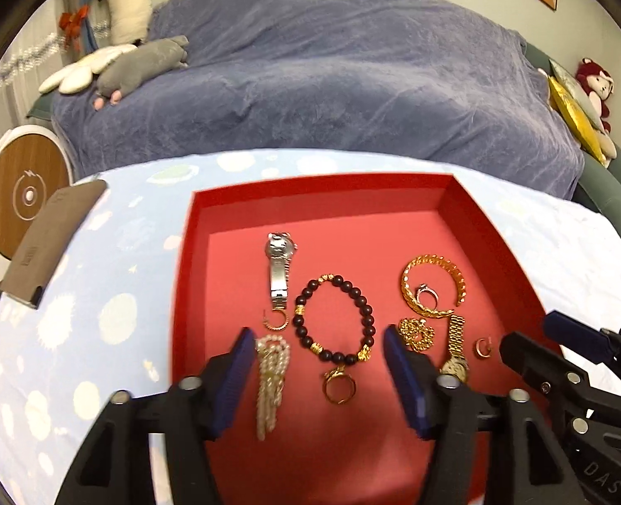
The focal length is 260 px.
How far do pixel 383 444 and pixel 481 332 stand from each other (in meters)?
0.117

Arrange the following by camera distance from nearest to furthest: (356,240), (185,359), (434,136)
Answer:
(185,359)
(356,240)
(434,136)

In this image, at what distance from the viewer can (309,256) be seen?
21.0cm

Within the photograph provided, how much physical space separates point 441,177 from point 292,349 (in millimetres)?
203

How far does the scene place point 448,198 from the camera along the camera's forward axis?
22.9 cm

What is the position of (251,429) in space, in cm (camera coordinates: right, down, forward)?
(-3.7, 10.6, 12.6)

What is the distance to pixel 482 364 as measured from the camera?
14.8cm

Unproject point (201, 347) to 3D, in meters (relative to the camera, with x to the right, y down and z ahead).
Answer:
(-0.073, 0.062, 0.151)

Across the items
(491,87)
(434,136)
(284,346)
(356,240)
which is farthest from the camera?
(491,87)

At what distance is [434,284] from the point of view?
194 mm

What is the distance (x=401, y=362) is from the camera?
84 mm

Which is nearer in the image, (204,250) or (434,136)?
(204,250)

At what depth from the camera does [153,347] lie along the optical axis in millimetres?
156

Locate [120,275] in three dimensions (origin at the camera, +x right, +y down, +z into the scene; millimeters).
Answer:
(-179, 19, 193)

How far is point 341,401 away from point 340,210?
0.159m

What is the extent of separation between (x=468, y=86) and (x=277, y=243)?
3.422ft

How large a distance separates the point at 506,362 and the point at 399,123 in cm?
71.2

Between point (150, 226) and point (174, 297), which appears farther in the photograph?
point (150, 226)

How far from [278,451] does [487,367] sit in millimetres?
160

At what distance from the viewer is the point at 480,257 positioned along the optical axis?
0.637 feet

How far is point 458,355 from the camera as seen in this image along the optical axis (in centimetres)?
14.8

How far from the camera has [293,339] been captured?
0.545 feet

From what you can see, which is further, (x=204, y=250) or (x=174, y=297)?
(x=204, y=250)
